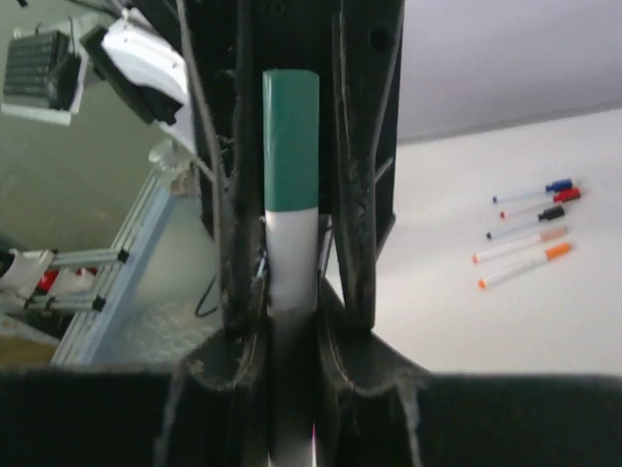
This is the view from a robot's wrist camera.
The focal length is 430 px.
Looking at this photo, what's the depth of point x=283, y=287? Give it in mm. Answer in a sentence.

Relative to the camera, point x=283, y=287 sits at a depth of 104 millimetres.

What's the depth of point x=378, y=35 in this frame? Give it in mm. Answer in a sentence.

The depth of point x=378, y=35 is 128 millimetres.

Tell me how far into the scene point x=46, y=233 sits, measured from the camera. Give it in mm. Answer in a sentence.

The camera sees point x=46, y=233 at a depth of 1978 millimetres.

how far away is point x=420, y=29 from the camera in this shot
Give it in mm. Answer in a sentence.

The estimated depth of point x=420, y=29 from the camera is 685 millimetres.

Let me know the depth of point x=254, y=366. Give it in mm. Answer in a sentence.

In this image, the depth of point x=254, y=366 is roughly 74 millimetres.

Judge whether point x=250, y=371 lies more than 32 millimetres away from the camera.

Yes.

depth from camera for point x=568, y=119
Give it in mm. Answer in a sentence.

Point x=568, y=119 is at a depth of 686 millimetres.

